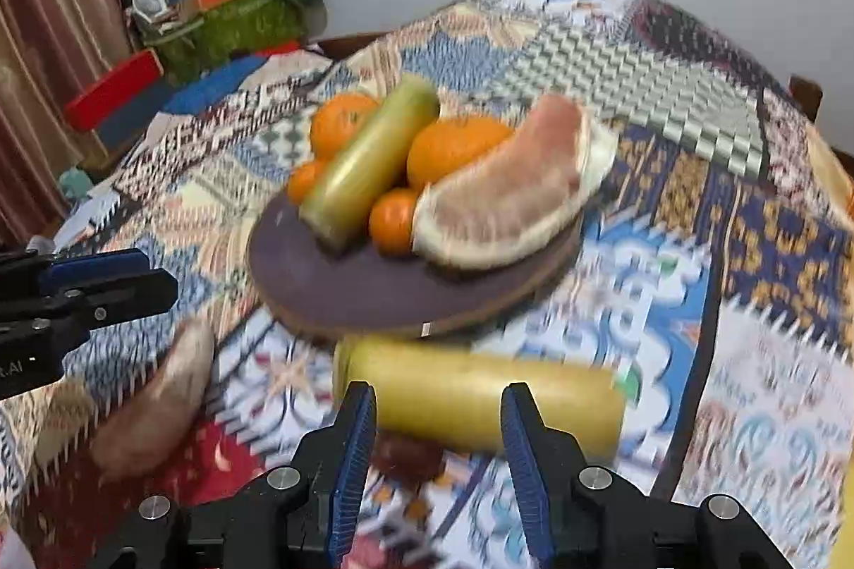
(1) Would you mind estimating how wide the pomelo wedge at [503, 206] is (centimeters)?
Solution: From the image, the width of the pomelo wedge at [503, 206] is estimated at 5.2 centimeters.
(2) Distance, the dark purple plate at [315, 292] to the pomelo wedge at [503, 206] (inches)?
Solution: A straight line from the dark purple plate at [315, 292] to the pomelo wedge at [503, 206] would be 4.1 inches long.
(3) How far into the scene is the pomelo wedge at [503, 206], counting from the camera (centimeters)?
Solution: Relative to the camera, the pomelo wedge at [503, 206] sits at a depth of 20.3 centimeters.
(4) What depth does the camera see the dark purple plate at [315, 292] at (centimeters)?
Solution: The dark purple plate at [315, 292] has a depth from the camera of 22.2 centimeters.
